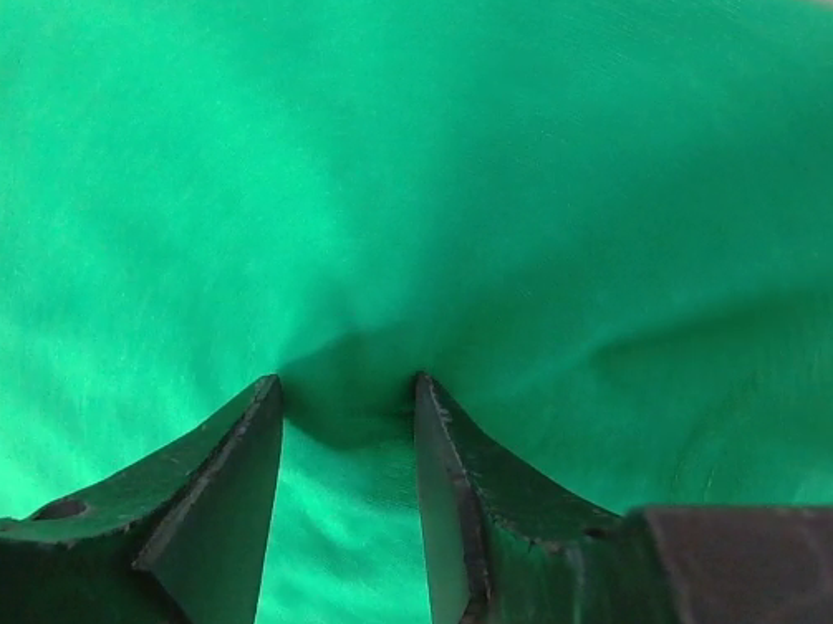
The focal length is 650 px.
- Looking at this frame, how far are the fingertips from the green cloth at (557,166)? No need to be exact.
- 7 centimeters in a straight line.
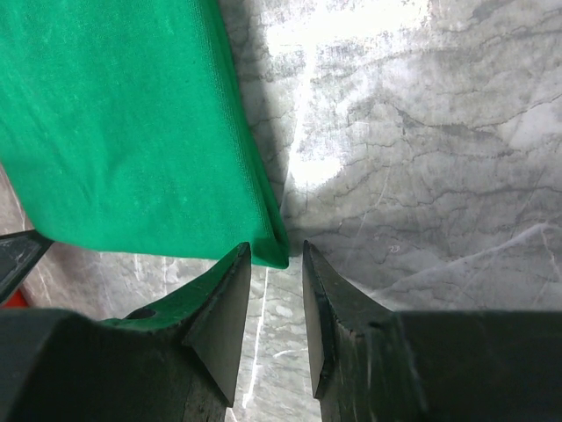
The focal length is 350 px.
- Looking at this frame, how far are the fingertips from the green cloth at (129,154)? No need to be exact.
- 9 centimeters in a straight line.
